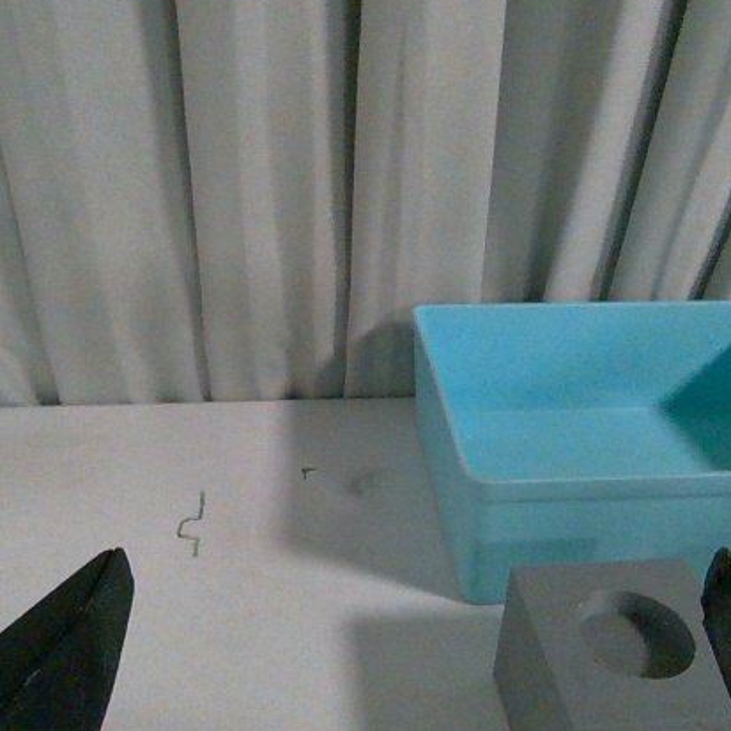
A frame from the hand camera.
pre-approach fingertip alignment for the round-recess cube near (x=623, y=719) (millimeters; use signs: + is right and up) = (101, -171)
forward end effector travel left to the round-recess cube near (x=623, y=719) (millimeters) = 98
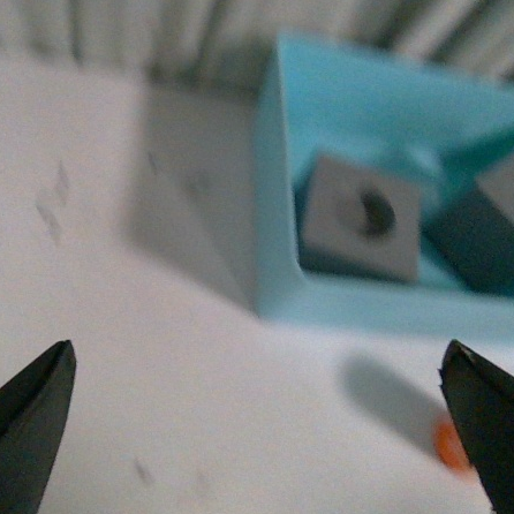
forward end effector travel left to the round-recess cube near (x=364, y=217) (millimeters) = 256
